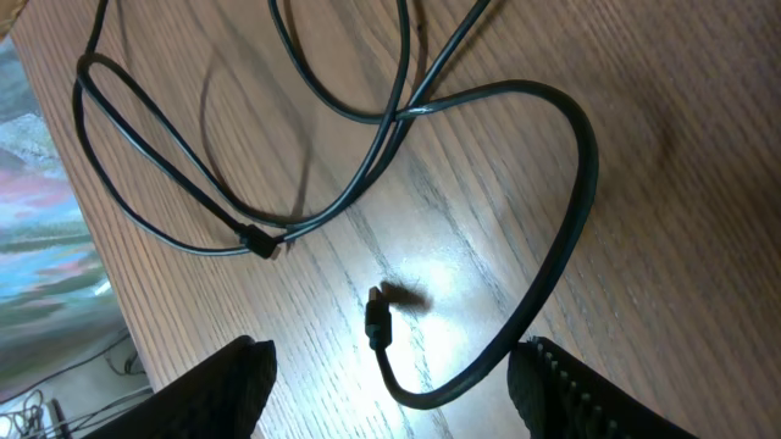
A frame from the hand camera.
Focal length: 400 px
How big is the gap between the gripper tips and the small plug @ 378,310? 3.8 in
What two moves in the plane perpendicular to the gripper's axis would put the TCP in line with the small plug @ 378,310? left by 0.2 in and down by 2.0 in
